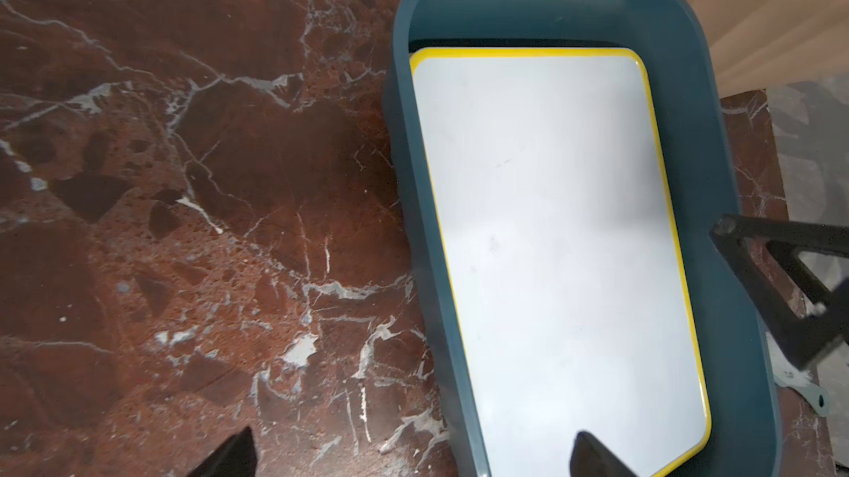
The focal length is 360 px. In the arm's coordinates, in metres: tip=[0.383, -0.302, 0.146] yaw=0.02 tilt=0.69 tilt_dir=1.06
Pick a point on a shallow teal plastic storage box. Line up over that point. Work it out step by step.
Shallow teal plastic storage box: pixel (472, 0)
Spot straight below the gripper: (324, 362)
Error right in the picture: about 0.071 m
Error up in the picture: about 0.197 m
Picture right, in the arm's axes = (cos(yaw), sin(yaw)) = (cos(0.02), sin(0.02)) = (1.000, 0.020)
Picture up, in the arm's axes = (-sin(yaw), cos(yaw)) = (-0.020, 1.000)
Move = error right * picture right + error up * picture up = 0.071 * (1.000, 0.020) + 0.197 * (-0.020, 1.000) = (0.067, 0.198) m
New position = tip + move = (0.383, -0.302) + (0.067, 0.198) = (0.450, -0.104) m
Distance to move = sqrt(0.067^2 + 0.198^2) = 0.209 m
Lined up to begin with (within 0.02 m)? 0.209 >= 0.02, so no
